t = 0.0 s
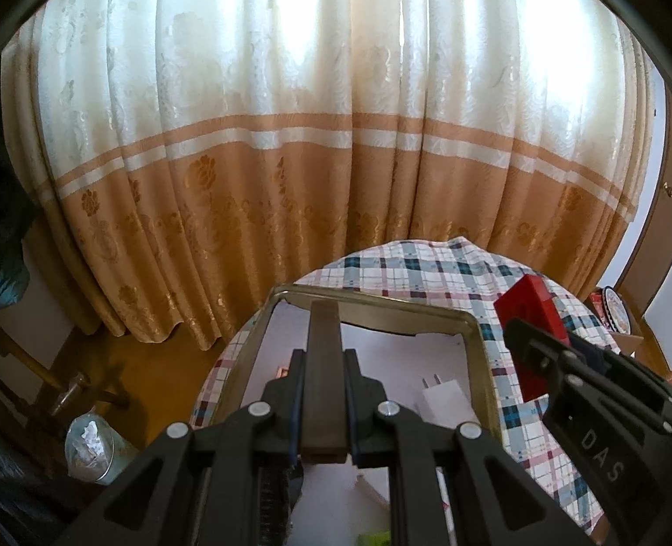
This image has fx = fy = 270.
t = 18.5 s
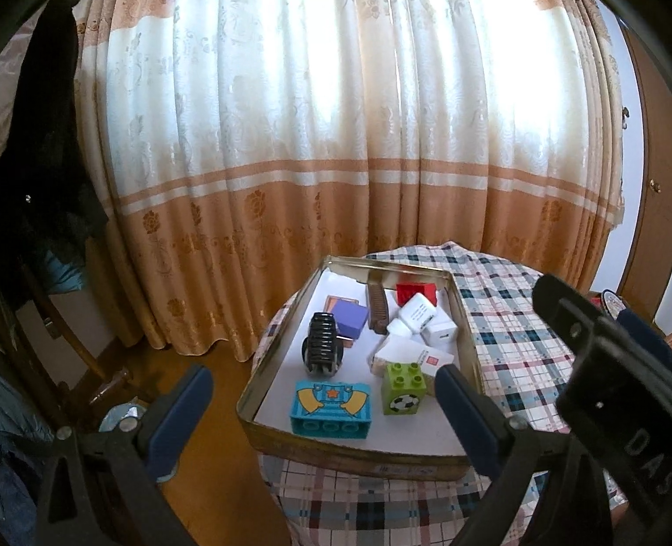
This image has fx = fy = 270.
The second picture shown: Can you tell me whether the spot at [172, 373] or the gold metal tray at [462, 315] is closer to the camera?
the gold metal tray at [462, 315]
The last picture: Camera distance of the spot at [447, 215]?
652 mm
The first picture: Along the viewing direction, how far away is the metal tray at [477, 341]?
213 mm
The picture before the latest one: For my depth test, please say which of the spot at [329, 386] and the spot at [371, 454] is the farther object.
the spot at [329, 386]
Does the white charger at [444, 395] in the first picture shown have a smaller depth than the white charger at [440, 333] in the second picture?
yes
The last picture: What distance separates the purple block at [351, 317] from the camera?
289 mm
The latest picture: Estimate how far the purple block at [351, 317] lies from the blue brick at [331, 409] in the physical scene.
119 mm
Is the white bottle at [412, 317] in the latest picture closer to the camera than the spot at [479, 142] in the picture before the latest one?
yes
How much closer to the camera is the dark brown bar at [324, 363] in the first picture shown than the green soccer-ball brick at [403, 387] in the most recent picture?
99 mm
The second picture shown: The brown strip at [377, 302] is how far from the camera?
349 mm
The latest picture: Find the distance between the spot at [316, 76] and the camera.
532 mm
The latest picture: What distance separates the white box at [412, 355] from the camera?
251 mm
